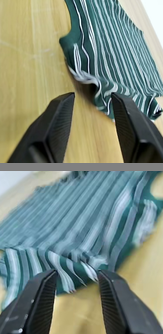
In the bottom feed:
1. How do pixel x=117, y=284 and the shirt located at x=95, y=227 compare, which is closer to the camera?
Pixel x=117, y=284
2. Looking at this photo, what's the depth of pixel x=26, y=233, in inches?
About 10.5 inches
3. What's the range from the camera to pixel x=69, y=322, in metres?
About 0.122 metres
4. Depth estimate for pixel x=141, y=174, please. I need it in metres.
About 0.244 metres
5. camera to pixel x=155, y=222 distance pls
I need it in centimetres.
About 16.6 centimetres
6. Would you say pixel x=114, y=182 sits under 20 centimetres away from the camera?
No
